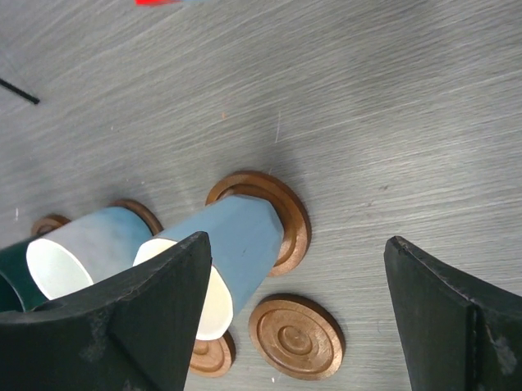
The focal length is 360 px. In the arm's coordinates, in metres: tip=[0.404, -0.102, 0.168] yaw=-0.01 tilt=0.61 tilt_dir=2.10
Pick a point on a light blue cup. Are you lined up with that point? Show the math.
Light blue cup: pixel (84, 252)
Spot straight below the gripper: (365, 157)
Error right in the image ~ -0.239 m
Error up in the image ~ -0.091 m
Image right, in the arm's axes = (cos(yaw), sin(yaw)) = (cos(-0.01), sin(-0.01)) = (1.000, -0.010)
Image up, in the arm's axes = (-sin(yaw), cos(yaw)) = (0.010, 1.000)
Move = error right * image right + error up * image up = -0.239 * (1.000, -0.010) + (-0.091) * (0.010, 1.000) = (-0.240, -0.089) m
Goal = tip + move = (0.404, -0.102) + (-0.240, -0.089) = (0.164, -0.191) m
Length of the move = sqrt((-0.240)**2 + (-0.089)**2) = 0.256 m
Lined up (within 0.02 m)? 0.256 >= 0.02, so no
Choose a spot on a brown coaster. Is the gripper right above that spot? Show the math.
Brown coaster: pixel (297, 339)
Spot straight below the gripper: (365, 157)
Error right in the image ~ -0.062 m
Error up in the image ~ -0.210 m
Image right, in the arm's axes = (cos(yaw), sin(yaw)) = (cos(-0.01), sin(-0.01)) = (1.000, -0.010)
Image up, in the arm's axes = (-sin(yaw), cos(yaw)) = (0.010, 1.000)
Move = error right * image right + error up * image up = -0.062 * (1.000, -0.010) + (-0.210) * (0.010, 1.000) = (-0.064, -0.209) m
Goal = tip + move = (0.404, -0.102) + (-0.064, -0.209) = (0.340, -0.311) m
Length of the move = sqrt((-0.064)**2 + (-0.209)**2) = 0.219 m
Lined up (within 0.02 m)? 0.219 >= 0.02, so no
